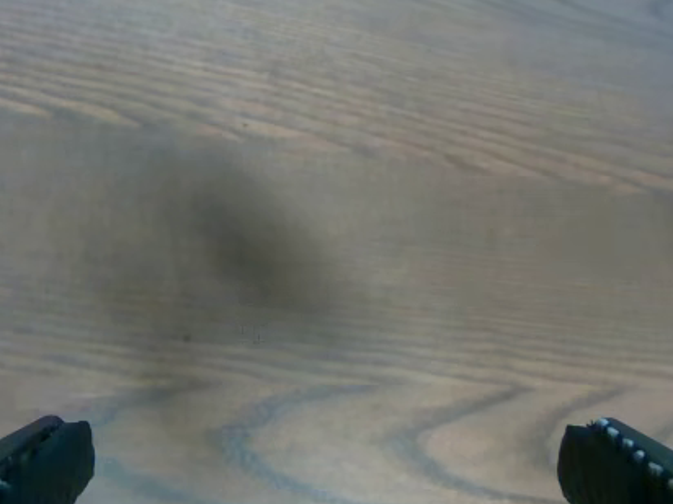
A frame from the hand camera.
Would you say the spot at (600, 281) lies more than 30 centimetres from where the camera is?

yes

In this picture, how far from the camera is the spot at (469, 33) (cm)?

About 51.6 centimetres from the camera.

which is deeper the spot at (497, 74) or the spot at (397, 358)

The spot at (497, 74) is the more distant one.

